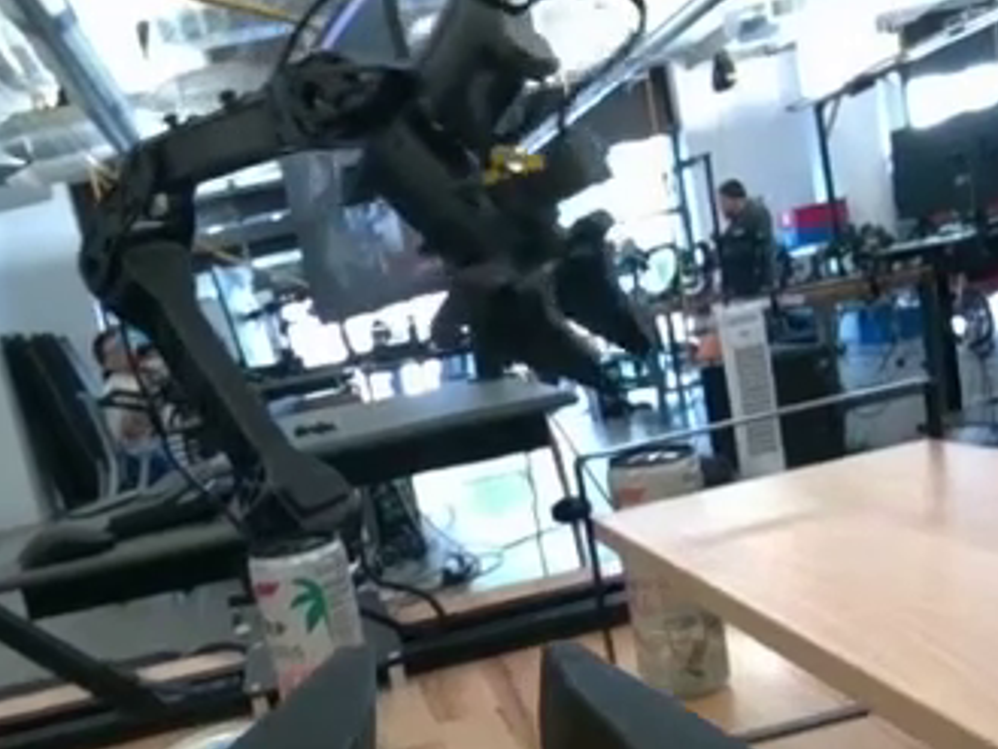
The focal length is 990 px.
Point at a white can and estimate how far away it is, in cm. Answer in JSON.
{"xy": [298, 568], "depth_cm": 57.0}
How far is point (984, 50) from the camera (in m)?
4.59
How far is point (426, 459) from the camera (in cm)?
120.6
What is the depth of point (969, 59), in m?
4.61
